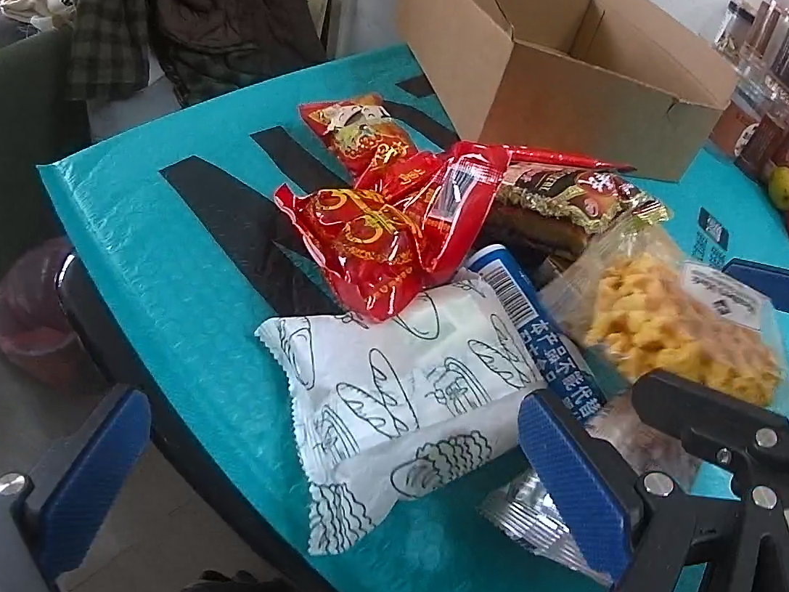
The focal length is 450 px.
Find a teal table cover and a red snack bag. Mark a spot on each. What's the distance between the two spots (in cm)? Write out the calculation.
Teal table cover: at (433, 574), depth ≈ 12.3 cm
Red snack bag: at (357, 128), depth ≈ 23.3 cm
Offset across the image ≈ 18.1 cm
Depth offset = 23.3 − 12.3 = 11.0 cm
Distance = √(offset across the image² + depth offset²) = √(18.1² + 11.0²) = 21.2 cm
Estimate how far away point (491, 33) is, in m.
0.225
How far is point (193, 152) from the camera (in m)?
0.235
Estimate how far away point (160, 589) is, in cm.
61.1
